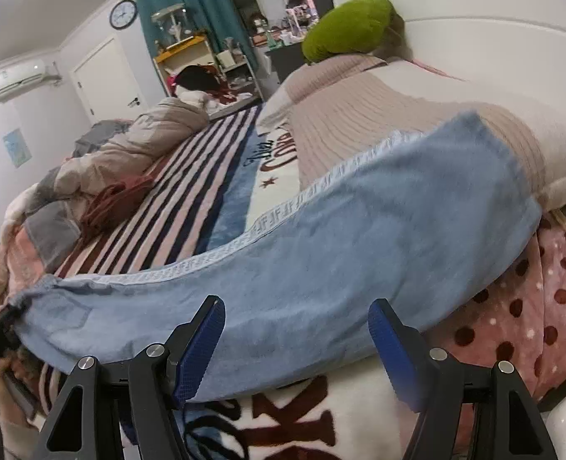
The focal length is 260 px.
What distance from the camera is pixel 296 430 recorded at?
0.547 feet

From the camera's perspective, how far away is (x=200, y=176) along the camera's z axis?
0.700 m

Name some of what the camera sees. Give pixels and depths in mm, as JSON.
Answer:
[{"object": "beige pillow", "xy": [424, 119], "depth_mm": 285}]

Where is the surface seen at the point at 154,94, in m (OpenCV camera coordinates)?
(-1.635, -1.713, 2.615)

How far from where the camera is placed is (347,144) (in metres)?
0.351

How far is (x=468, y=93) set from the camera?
0.321 meters

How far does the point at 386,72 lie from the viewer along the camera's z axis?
0.534 metres

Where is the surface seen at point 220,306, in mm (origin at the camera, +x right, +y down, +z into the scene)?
(-27, 32, 103)

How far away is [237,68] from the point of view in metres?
2.378

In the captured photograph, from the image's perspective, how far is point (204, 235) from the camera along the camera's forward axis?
44.6 cm

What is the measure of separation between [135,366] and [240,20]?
315.7 centimetres

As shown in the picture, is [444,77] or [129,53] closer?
[444,77]

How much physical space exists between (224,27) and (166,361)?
311.6 cm

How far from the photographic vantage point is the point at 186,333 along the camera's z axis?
0.081 meters

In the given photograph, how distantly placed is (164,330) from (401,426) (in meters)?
0.235

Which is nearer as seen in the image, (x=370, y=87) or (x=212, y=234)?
(x=212, y=234)

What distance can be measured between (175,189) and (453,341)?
2.443ft

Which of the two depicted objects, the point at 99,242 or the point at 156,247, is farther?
the point at 99,242
